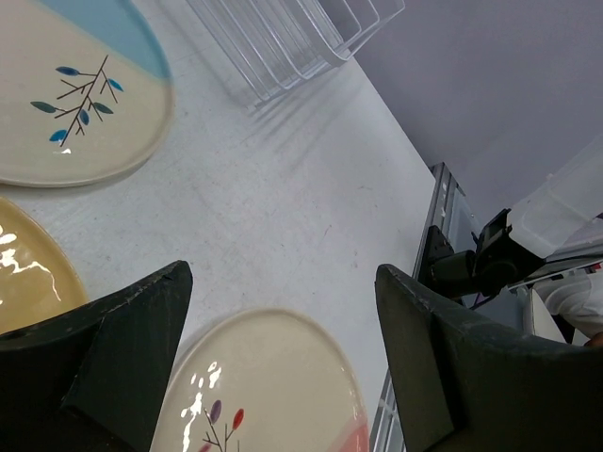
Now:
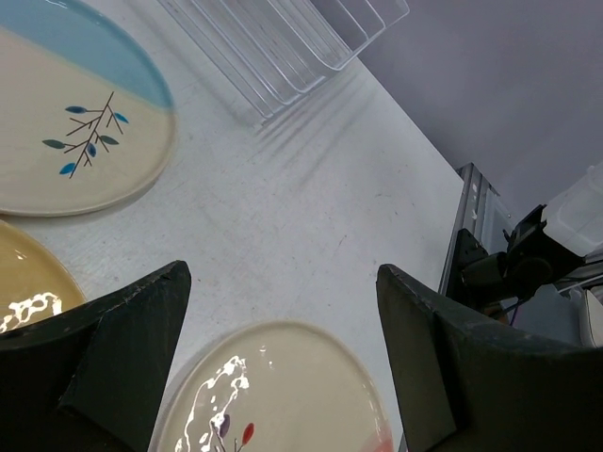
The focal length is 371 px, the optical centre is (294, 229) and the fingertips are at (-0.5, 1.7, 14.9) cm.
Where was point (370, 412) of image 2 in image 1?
[349, 399]
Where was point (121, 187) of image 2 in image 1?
[114, 160]
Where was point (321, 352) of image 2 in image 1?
[306, 340]
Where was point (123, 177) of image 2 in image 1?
[117, 150]
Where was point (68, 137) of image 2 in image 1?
[59, 101]
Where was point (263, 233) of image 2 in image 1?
[254, 218]
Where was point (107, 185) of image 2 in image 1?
[100, 157]
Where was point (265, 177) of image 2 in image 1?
[257, 161]
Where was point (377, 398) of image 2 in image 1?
[356, 385]
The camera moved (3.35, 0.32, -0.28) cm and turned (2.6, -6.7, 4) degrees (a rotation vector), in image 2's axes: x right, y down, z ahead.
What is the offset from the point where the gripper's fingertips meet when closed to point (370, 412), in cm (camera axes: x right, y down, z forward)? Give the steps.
Same point in image 1: (349, 399)
Lens distortion: small
Without the rotation = (349, 399) rotated by (-2.6, 6.7, -4) degrees = (409, 419)
Disparity in x = 409 − 370 = 39 px
Pixels from centre = 409 − 294 = 115 px
Depth = (focal length × move right − pixels from centre × move ahead) ÷ disparity = (371 × 3.35 − 115 × (-0.28)) ÷ 39 = (1242.85 − (-32.2)) ÷ 39 = 1275.05 ÷ 39 = 32.7 cm
Right of the camera ≈ 6.8 cm
Down from the camera ≈ 16.4 cm
Offset = (right, down, depth) − fingertips = (6.8, 16.4, 32.7) − (-0.5, 1.7, 14.9) = (7.3, 14.7, 17.8) cm
Between the fingers? no
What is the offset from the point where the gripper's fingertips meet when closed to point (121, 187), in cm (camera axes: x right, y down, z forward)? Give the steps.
Same point in image 1: (114, 160)
Lens distortion: small
Without the rotation = (114, 160) rotated by (-2.6, 6.7, -4) degrees = (162, 191)
Disparity in x = 162 − 121 = 41 px
Pixels from centre = 162 − 294 = -132 px
Depth = (focal length × move right − pixels from centre × move ahead) ÷ disparity = (371 × 3.35 − (-132) × (-0.28)) ÷ 41 = (1242.85 − 36.96) ÷ 41 = 1205.89 ÷ 41 = 29.4 cm
Right of the camera ≈ -13.8 cm
Down from the camera ≈ -3.4 cm
Offset = (right, down, depth) − fingertips = (-13.8, -3.4, 29.4) − (-0.5, 1.7, 14.9) = (-13.3, -5.1, 14.5) cm
Between the fingers? no
